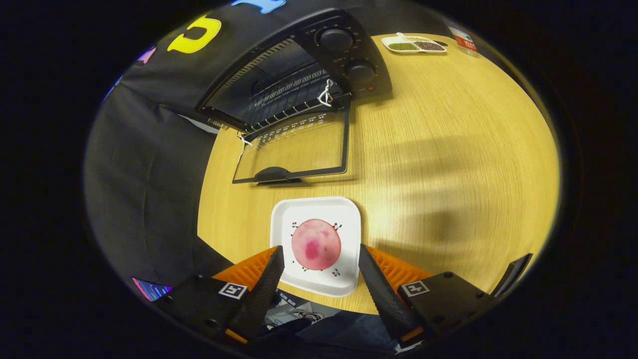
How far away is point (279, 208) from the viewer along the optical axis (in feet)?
0.81

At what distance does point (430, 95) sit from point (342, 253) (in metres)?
0.29

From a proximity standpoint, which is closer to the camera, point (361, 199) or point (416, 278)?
point (416, 278)

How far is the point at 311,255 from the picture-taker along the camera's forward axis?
20.3cm

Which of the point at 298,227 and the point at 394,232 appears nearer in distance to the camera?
the point at 394,232

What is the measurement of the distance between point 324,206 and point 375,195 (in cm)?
7.1

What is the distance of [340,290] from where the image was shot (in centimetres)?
16.4

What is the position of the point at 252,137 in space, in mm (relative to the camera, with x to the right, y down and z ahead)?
(-152, -108, 309)

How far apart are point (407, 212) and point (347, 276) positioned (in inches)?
4.84

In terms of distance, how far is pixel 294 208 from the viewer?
24.7 cm

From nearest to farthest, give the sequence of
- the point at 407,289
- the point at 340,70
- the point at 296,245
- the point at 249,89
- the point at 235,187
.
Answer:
the point at 407,289, the point at 340,70, the point at 296,245, the point at 249,89, the point at 235,187

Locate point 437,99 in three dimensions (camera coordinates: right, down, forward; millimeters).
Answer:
(171, -140, 160)

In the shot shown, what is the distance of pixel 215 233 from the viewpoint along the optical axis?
389 mm

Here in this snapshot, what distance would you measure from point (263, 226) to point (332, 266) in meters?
0.16

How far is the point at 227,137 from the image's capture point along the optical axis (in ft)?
1.58

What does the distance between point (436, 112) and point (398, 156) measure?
101mm

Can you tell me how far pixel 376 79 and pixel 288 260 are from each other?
13.46 inches

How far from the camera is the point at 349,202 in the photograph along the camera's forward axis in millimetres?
192

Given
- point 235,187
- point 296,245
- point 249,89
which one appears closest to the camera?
point 296,245

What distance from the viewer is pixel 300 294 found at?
20.5cm

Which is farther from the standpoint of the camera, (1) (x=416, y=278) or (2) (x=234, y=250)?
(2) (x=234, y=250)

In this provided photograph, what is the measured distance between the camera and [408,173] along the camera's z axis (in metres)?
0.17

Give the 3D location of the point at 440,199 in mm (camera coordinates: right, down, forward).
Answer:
(134, 24, 147)
